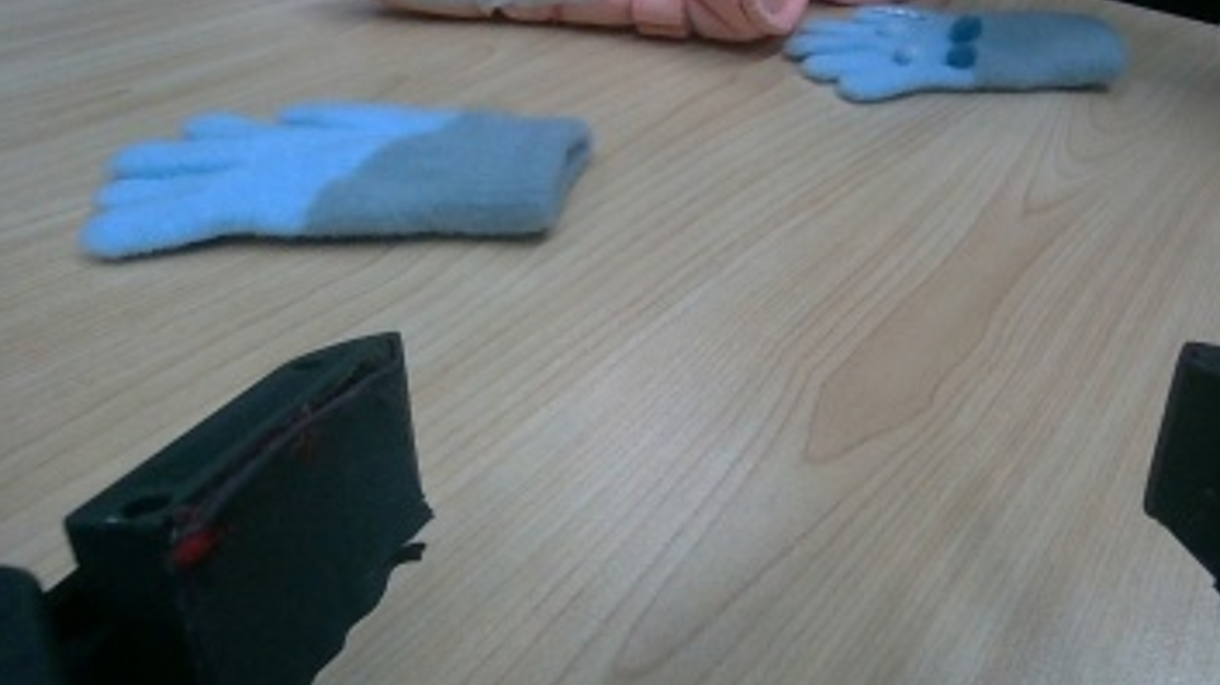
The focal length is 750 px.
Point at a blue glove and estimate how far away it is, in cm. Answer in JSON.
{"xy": [896, 53], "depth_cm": 31.0}
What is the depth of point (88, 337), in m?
0.175
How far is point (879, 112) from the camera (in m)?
0.285
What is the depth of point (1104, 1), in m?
0.398
